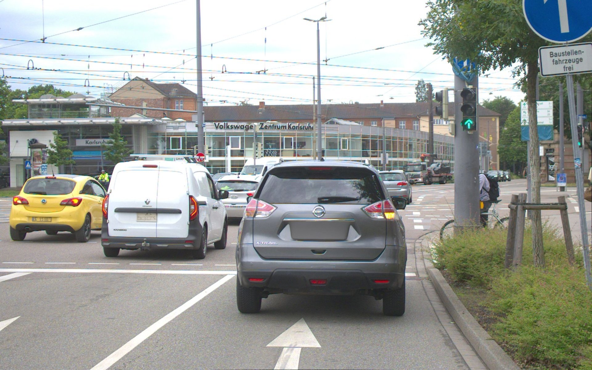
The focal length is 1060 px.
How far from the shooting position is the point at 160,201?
18007mm

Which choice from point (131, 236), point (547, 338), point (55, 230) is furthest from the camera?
point (55, 230)

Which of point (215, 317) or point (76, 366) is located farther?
point (215, 317)

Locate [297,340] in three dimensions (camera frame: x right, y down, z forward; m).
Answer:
(0.03, 1.49, 9.95)

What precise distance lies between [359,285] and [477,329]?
4.01 ft

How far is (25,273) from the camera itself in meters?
15.7

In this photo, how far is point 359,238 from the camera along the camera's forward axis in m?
10.4

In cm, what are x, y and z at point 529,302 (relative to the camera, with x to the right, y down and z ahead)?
(199, 102, 891)

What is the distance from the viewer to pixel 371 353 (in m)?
9.09

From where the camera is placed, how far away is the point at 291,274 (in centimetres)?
1038

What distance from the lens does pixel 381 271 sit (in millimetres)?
10350

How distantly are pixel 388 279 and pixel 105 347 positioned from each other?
2884 millimetres

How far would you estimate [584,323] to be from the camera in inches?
280

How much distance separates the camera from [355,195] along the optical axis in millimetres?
11242

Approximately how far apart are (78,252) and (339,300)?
409 inches

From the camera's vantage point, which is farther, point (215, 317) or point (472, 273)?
point (472, 273)

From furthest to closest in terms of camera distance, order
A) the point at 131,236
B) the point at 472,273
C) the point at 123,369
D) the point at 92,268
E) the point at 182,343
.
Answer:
the point at 131,236 → the point at 92,268 → the point at 472,273 → the point at 182,343 → the point at 123,369

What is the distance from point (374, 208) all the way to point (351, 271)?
66 centimetres

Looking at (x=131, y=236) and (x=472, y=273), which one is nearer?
(x=472, y=273)

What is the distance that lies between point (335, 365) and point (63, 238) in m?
16.7

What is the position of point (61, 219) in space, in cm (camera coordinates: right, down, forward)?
(-493, 81, 2234)

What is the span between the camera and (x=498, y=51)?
1139 centimetres

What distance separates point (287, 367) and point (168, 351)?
127 cm
